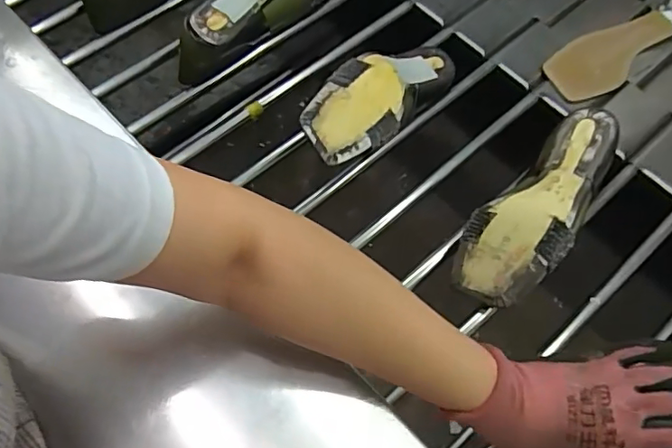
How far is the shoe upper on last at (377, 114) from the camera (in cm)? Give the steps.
Opposite edges: (319, 157), (441, 50)
True size ≈ 16.6 cm
Size in pixels = √((441 - 319)² + (157 - 50)²) = 162 px
Focal length ≈ 550 px
Depth = focal length × true size / size in pixels = 550 × 16.6 / 162 = 56.4 cm
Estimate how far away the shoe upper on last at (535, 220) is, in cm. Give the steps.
Opposite edges: (616, 119), (456, 287)
True size ≈ 22.4 cm
Size in pixels = √((616 - 456)² + (287 - 119)²) = 232 px
Depth = focal length × true size / size in pixels = 550 × 22.4 / 232 = 53.1 cm
